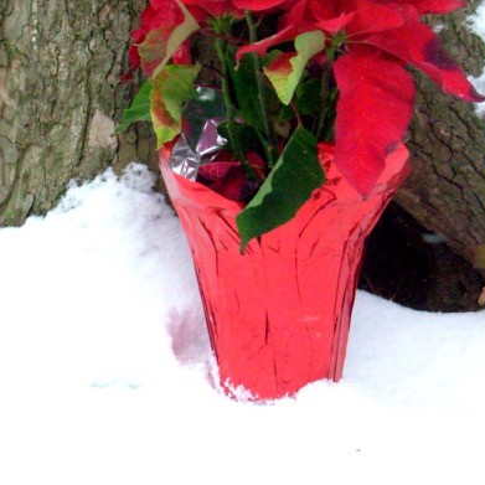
i need the depth for the silver foil decoration
932 millimetres.
Depth reading at the green leaf at column 283, row 187?
858 millimetres.
Range to the red plastic wrapper?
930 millimetres.
camera to the spot at pixel column 108, row 204 distance pls
1079 millimetres.
What is the depth value of the poinsettia plant?
875 millimetres.
What distance is the plant stem at column 262, row 94 from the camera at?
899 millimetres.
